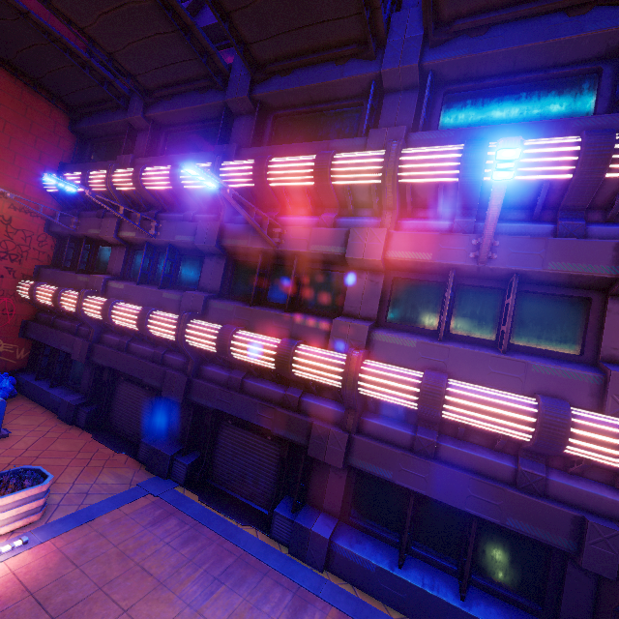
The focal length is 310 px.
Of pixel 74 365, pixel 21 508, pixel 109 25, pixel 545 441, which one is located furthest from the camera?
pixel 74 365

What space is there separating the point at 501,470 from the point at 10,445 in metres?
13.0

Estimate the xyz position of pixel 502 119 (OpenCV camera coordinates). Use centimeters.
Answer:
(441, -434, 707)

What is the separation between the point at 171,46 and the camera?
934 centimetres

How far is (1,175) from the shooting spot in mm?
12172

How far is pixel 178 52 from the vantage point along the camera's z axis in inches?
374

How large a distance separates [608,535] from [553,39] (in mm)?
9073

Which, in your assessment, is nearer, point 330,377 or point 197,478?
point 330,377

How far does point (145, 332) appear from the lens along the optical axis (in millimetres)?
9461

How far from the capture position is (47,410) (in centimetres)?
1195

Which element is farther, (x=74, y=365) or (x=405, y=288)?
(x=74, y=365)

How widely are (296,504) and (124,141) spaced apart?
14265 millimetres

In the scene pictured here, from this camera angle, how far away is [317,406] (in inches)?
301

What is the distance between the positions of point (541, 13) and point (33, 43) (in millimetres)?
14810

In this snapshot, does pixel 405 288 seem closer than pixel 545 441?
No

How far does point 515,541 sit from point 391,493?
2.40 m

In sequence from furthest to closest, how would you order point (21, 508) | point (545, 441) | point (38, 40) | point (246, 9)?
1. point (38, 40)
2. point (246, 9)
3. point (21, 508)
4. point (545, 441)

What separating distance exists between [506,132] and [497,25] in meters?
2.53

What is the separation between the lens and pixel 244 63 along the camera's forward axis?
884 cm

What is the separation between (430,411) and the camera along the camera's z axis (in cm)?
580

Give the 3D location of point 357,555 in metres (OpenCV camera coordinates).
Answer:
(1.01, 5.22, 6.56)

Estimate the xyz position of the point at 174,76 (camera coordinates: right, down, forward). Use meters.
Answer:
(-4.56, -7.86, 10.46)

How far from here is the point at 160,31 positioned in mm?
8906
